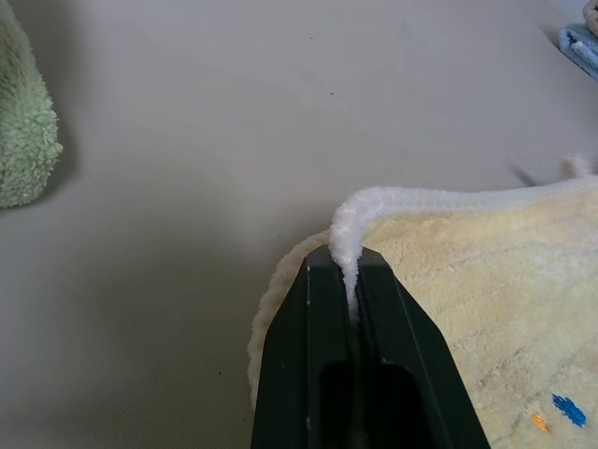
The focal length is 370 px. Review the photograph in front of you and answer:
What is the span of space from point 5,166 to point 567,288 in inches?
8.50

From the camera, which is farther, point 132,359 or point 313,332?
point 132,359

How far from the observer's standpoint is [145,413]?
0.316 ft

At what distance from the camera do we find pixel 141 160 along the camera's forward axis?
141 millimetres

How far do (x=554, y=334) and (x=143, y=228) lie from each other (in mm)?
155

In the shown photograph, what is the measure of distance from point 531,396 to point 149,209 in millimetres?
141

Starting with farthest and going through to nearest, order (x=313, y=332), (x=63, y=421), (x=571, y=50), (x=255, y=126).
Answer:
(x=571, y=50), (x=255, y=126), (x=63, y=421), (x=313, y=332)

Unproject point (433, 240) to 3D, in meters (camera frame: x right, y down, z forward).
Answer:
(0.045, 0.005, 0.123)

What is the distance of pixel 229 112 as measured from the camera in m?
0.176

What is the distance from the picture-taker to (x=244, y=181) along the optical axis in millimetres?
156

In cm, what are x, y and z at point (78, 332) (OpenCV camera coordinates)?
(-6.1, 3.0, 10.1)

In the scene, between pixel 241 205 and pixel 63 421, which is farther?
pixel 241 205

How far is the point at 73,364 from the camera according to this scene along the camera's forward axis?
0.315 feet

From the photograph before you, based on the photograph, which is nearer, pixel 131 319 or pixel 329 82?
pixel 131 319

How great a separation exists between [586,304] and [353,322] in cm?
14.2

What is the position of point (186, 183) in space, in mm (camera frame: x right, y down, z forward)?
(-44, -16, 144)

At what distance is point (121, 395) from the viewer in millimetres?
97

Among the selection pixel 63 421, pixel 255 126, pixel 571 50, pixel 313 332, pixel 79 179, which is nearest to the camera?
pixel 313 332

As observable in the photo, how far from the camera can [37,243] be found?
0.109 m

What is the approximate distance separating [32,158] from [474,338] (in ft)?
0.507

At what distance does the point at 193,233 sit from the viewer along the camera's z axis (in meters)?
0.133

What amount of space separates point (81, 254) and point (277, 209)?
72 mm

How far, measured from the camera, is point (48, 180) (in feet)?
0.403
